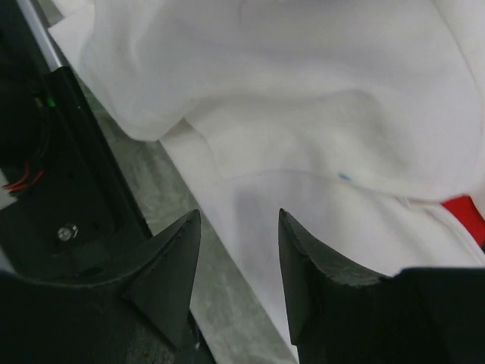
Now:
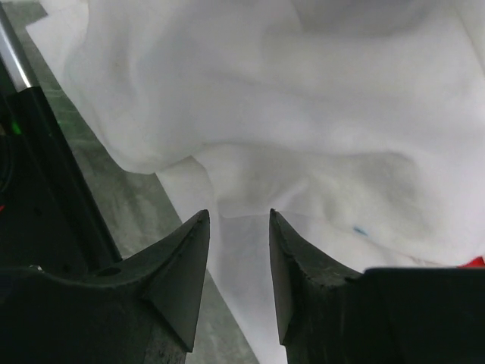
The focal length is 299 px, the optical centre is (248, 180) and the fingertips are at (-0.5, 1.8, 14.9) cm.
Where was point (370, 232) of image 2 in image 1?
[353, 176]
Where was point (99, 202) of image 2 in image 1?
[122, 165]
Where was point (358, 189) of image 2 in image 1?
[336, 136]
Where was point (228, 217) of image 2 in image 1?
[227, 177]
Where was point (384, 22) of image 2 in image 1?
out of view
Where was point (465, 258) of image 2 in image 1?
[446, 192]
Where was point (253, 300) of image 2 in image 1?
[258, 254]
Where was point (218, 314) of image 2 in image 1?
[231, 266]
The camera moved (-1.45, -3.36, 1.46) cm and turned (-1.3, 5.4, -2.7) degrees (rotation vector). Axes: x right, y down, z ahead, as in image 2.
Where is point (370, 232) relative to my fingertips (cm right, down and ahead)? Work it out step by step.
Match in image 1: (353, 176)
Lens distortion: small
Corrected for the turn = (353, 176) rotated by (1.3, -5.4, 2.7) degrees = (323, 174)
Shift in y = 174 − 232 = -58 px
Pixels from centre = 174 − 180 = -6 px
Depth = (focal length × move down − pixels from centre × move ahead) / shift = (299 × (-3.36) − (-6) × 1.46) / (-58) = (-1004.64 − (-8.76)) / (-58) = -995.88 / (-58) = 17.2 cm
Right of the camera = (x − centre x) × depth / focal length = (370 − 248) × 17.2 / 299 = 7.0 cm
Down from the camera = (y − centre y) × depth / focal length = (232 − 180) × 17.2 / 299 = 3.0 cm
Offset = (right, down, depth) − fingertips = (7.0, 3.0, 17.2) − (-0.5, 1.8, 14.9) = (7.5, 1.2, 2.3) cm
Between the fingers? no
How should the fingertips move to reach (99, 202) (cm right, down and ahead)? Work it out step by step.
Match in image 1: (122, 165)
Lens distortion: small
Corrected for the turn = (122, 165) rotated by (1.3, -5.4, 2.7) degrees = (88, 150)
Shift in y = 150 − 202 = -52 px
Pixels from centre = 150 − 180 = -30 px
Depth = (focal length × move down − pixels from centre × move ahead) / shift = (299 × (-3.36) − (-30) × 1.46) / (-52) = (-1004.64 − (-43.8)) / (-52) = -960.84 / (-52) = 18.5 cm
Right of the camera = (x − centre x) × depth / focal length = (99 − 248) × 18.5 / 299 = -9.2 cm
Down from the camera = (y − centre y) × depth / focal length = (202 − 180) × 18.5 / 299 = 1.4 cm
Offset = (right, down, depth) − fingertips = (-9.2, 1.4, 18.5) − (-0.5, 1.8, 14.9) = (-8.7, -0.4, 3.6) cm
Between the fingers? no
